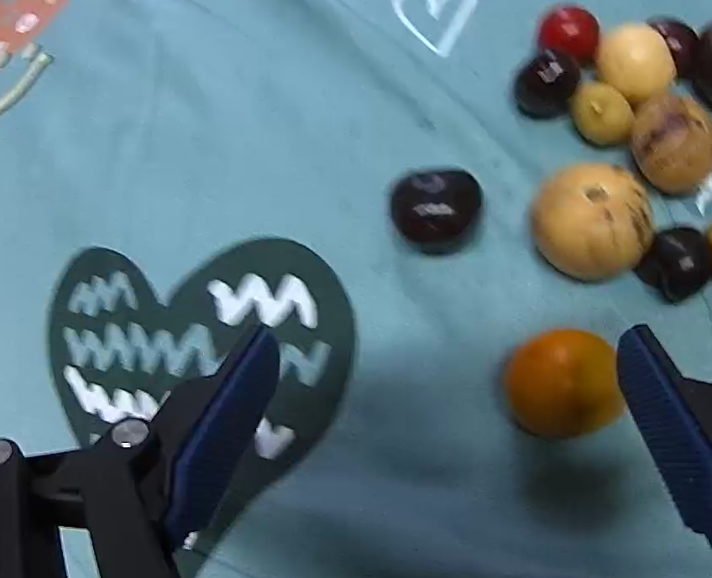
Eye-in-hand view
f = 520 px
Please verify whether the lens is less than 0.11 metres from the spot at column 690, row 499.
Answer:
Yes.
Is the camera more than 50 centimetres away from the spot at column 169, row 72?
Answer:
No.
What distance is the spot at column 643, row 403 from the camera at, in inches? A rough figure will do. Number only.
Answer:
4
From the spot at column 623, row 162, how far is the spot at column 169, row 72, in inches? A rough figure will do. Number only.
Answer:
9
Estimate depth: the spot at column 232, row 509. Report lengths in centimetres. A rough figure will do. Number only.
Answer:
17
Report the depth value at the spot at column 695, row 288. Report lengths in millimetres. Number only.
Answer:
160
